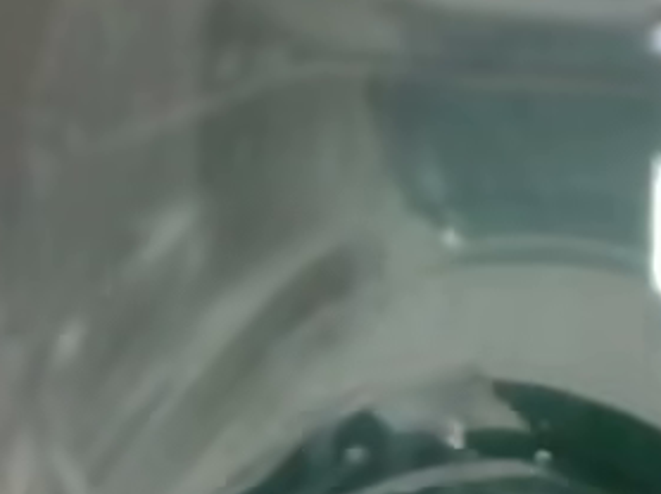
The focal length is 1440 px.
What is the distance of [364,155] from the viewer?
0.273m

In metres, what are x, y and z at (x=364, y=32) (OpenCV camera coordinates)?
(0.007, -0.042, 0.282)

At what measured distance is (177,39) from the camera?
268mm

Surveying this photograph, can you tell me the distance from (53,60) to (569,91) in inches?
3.91

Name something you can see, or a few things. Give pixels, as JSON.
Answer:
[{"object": "bottle", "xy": [526, 395]}]

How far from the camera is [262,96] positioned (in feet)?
0.894

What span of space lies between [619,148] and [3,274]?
0.394 ft

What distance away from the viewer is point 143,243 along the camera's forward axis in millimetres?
255

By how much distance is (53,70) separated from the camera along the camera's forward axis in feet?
0.826

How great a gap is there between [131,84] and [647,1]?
10.6cm

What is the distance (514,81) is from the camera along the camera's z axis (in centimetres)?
28.4

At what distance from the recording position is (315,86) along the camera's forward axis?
27.6cm

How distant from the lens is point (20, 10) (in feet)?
0.802

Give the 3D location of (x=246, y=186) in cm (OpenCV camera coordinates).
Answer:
(-1.5, -1.1, 26.5)

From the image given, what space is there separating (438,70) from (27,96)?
3.14 inches
